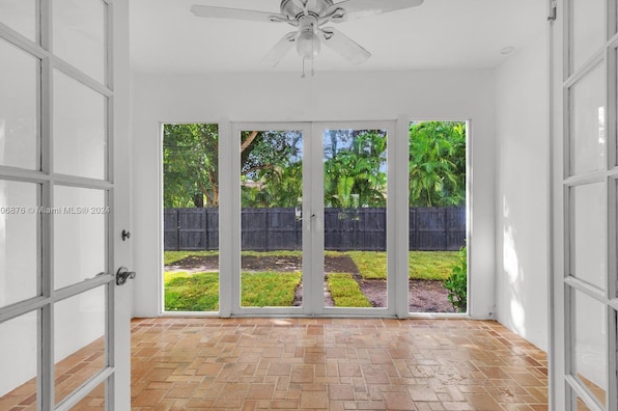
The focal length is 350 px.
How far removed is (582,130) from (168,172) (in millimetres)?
3738

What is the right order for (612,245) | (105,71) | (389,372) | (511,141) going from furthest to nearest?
1. (511,141)
2. (389,372)
3. (105,71)
4. (612,245)

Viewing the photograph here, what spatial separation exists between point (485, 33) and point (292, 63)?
1757 millimetres

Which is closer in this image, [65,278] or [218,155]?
[65,278]

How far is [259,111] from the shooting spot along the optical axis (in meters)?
3.87

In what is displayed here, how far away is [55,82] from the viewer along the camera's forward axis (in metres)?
1.00

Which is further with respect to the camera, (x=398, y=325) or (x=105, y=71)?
(x=398, y=325)

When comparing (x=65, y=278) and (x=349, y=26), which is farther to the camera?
(x=349, y=26)

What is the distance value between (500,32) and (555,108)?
2213mm

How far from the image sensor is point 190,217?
3.93 m

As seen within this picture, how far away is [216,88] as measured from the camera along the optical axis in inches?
153

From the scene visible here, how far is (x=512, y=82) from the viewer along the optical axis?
3.45 metres

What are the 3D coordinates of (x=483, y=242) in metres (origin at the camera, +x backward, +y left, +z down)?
(-3.79, -1.87, 0.39)

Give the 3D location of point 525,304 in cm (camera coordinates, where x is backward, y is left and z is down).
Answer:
(-322, -197, 90)

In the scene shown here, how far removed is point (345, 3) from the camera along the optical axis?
1.86 metres

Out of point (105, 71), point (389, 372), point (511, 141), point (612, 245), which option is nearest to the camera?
point (612, 245)

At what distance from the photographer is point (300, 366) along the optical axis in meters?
2.66

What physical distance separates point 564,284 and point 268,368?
209cm

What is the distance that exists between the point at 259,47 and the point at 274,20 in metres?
1.30

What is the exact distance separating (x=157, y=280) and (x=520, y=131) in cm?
399

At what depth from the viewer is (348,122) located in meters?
3.89

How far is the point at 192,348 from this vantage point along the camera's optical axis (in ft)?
9.95

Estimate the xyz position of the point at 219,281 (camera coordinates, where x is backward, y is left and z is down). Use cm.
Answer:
(-388, 99, 84)
